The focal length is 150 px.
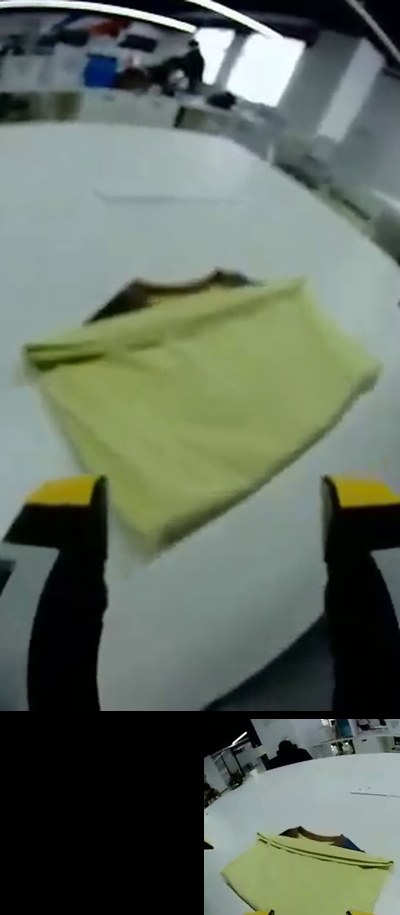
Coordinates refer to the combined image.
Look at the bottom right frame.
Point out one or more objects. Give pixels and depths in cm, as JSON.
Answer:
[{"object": "dark brown strip", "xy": [314, 837], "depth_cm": 36.2}, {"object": "yellow garment", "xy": [306, 880], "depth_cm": 26.5}]

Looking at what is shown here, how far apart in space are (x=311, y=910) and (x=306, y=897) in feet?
0.092

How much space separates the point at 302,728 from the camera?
8.735 feet

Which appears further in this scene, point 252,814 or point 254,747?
point 254,747

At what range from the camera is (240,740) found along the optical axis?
16.190ft

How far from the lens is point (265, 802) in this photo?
0.735 meters

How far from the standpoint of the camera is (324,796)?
0.546 m

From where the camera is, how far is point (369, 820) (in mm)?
351

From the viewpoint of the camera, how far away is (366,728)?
321.2 centimetres

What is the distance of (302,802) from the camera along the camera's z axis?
57.0 cm

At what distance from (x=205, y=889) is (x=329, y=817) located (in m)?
0.422

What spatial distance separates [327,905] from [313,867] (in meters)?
0.087

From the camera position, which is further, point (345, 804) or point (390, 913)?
point (345, 804)

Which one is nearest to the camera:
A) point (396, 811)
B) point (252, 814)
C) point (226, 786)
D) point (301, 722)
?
point (396, 811)

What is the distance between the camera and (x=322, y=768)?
0.894m

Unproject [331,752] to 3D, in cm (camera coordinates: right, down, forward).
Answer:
(56.4, -134.0, 291.9)

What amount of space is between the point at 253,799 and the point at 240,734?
525.7 cm

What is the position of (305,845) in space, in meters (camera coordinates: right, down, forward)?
(0.008, 0.063, 0.342)
